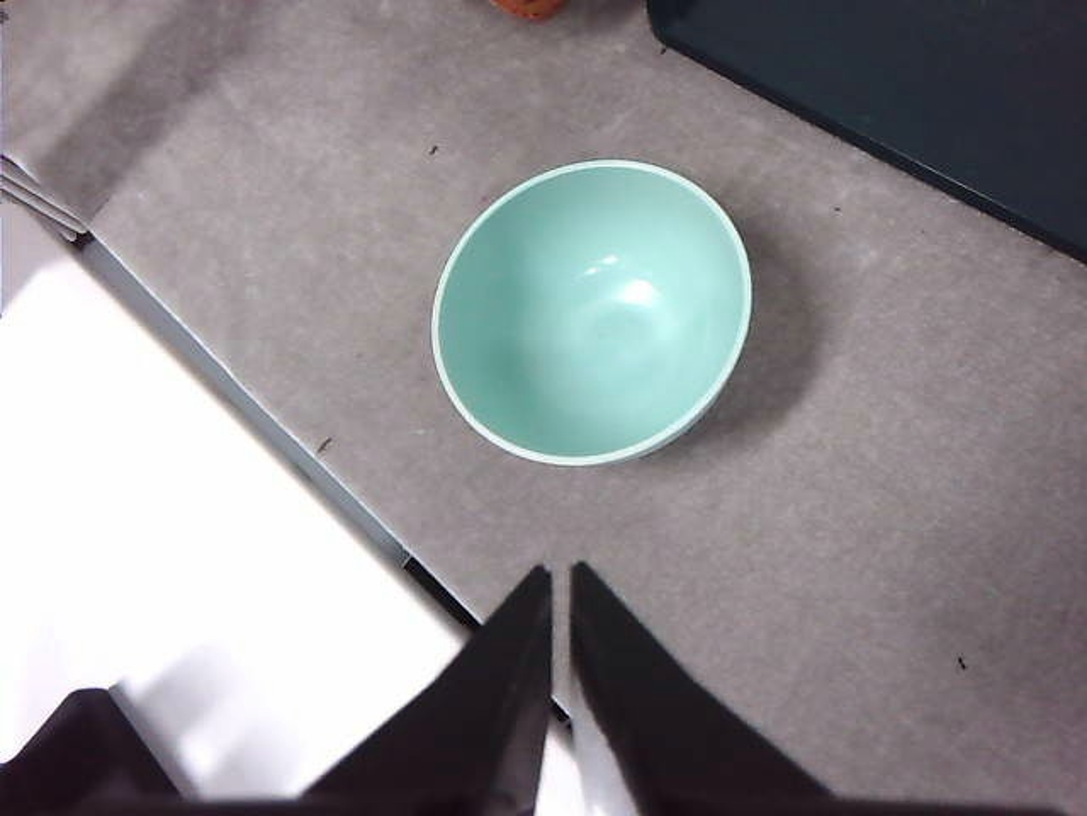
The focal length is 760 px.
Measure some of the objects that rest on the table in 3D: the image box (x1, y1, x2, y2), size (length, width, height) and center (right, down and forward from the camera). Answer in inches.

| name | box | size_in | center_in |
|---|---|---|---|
| mint green bowl | [431, 160, 751, 466] | [4.7, 4.6, 1.9] | [0.9, -1.3, 12.2] |

